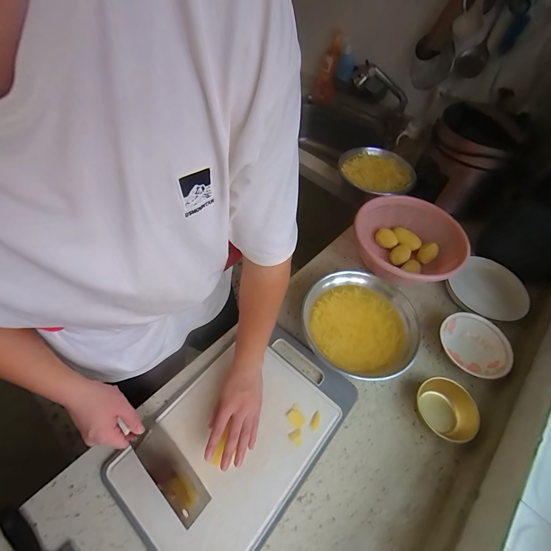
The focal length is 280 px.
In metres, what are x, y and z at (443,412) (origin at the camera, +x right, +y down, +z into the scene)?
(0.355, 0.289, 0.601)

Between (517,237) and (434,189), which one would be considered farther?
(517,237)

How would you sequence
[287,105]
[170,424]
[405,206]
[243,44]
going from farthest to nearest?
[405,206], [170,424], [287,105], [243,44]

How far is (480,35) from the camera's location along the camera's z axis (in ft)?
2.860

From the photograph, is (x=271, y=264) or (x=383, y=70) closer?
(x=271, y=264)

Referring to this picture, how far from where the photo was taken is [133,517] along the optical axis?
47.2 cm

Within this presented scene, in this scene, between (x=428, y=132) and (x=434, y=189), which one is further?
(x=428, y=132)

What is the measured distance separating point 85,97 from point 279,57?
0.143m

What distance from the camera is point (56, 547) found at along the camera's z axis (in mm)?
450

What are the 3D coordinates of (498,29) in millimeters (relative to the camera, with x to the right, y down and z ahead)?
(652, -719, 830)

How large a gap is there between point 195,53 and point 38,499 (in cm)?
69.5

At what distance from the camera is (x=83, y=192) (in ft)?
0.697

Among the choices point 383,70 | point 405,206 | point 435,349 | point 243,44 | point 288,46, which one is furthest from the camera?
point 383,70

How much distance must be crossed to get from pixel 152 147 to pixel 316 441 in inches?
22.02

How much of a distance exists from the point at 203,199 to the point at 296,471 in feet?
1.644

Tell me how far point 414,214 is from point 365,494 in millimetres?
693

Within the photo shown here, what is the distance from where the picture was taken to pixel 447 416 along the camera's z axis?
0.593 meters

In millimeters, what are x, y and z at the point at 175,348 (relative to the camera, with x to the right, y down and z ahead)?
(-215, 159, 615)

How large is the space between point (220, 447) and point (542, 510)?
18.60 inches

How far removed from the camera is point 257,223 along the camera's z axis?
34.7 cm

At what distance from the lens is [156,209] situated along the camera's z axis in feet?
0.839

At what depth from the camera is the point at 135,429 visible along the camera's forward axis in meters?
0.475

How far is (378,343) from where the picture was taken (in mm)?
627
